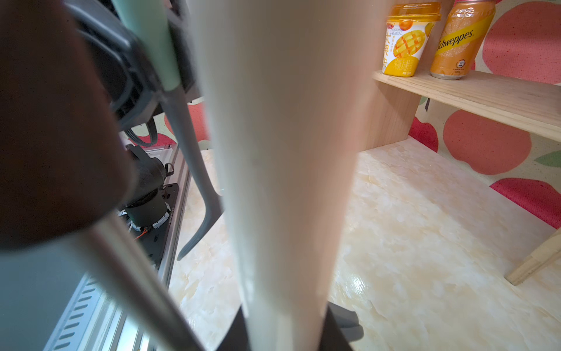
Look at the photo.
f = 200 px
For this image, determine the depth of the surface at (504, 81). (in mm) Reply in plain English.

370 millimeters.

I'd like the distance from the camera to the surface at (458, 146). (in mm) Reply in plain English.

Around 549 millimeters.

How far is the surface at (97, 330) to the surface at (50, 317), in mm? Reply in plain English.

84 millimeters or so.

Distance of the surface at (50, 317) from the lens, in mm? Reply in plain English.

It's roughly 286 millimeters from the lens.

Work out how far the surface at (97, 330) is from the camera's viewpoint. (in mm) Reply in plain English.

Its depth is about 269 millimeters.

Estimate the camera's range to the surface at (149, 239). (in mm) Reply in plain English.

Somewhere near 371 millimeters.

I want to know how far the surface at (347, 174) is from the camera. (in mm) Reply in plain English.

Roughly 58 millimeters.

